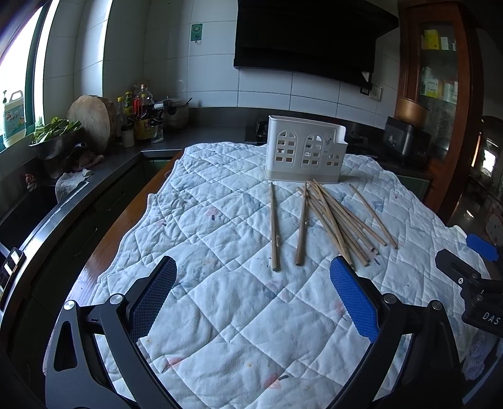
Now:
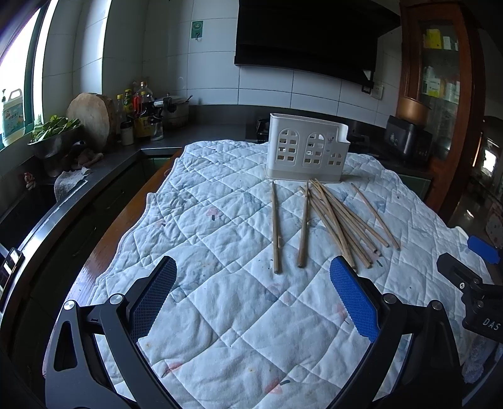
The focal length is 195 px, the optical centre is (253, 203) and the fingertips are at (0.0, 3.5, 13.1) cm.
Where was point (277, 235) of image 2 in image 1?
[276, 234]
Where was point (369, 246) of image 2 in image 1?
[366, 245]
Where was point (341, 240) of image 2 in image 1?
[338, 239]
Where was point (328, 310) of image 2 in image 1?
[326, 306]
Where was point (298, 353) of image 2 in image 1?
[297, 348]
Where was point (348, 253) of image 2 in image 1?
[345, 252]
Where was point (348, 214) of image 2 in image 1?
[346, 213]
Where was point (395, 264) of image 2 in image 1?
[393, 262]
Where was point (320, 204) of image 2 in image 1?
[318, 204]
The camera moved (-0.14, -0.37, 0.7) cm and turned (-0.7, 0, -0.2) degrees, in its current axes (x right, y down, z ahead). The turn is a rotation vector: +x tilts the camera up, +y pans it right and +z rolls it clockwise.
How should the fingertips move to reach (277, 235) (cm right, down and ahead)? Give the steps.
Match in image 1: (276, 234)
Lens distortion: small
With the camera's turn undone = (276, 234) rotated by (0.7, 0, 0.2) degrees = (276, 232)
Parallax in y = 232 - 235 = -3 px, too small to triangulate
Estimated depth ~ 27.7 cm
Right of the camera = (x - centre x) * depth / focal length = (277 - 253) * 27.7 / 195 = 3.4 cm
Down from the camera = (y - centre y) * depth / focal length = (235 - 203) * 27.7 / 195 = 4.5 cm
From the fingertips = (right, down, depth) - fingertips = (3.4, 4.5, 27.7) - (0.0, 3.5, 13.1) = (3.4, 1.0, 14.6) cm
Is that point where the fingertips would close? no
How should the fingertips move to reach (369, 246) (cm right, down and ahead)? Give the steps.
Match in image 1: (366, 245)
Lens distortion: too large to triangulate
Estimated depth ~ 26.2 cm
Right of the camera ~ 18.2 cm
Down from the camera ~ 6.8 cm
From the fingertips = (right, down, depth) - fingertips = (18.2, 6.8, 26.2) - (0.0, 3.5, 13.1) = (18.2, 3.3, 13.1) cm
Is that point where the fingertips would close? no
